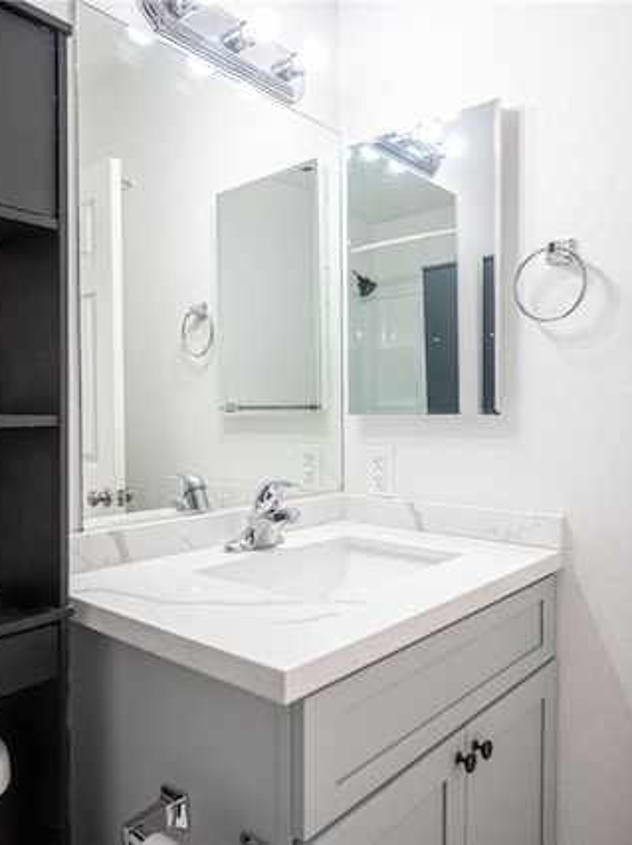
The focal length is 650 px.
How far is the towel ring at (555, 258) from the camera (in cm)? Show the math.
Endpoints: (551, 240), (551, 323)
Actual span ≈ 18.5 cm
Span in the image = 323 - 240 = 83 px
Depth = focal length · actual span / span in the image = 650 · 18.5 / 83 = 144.9 cm
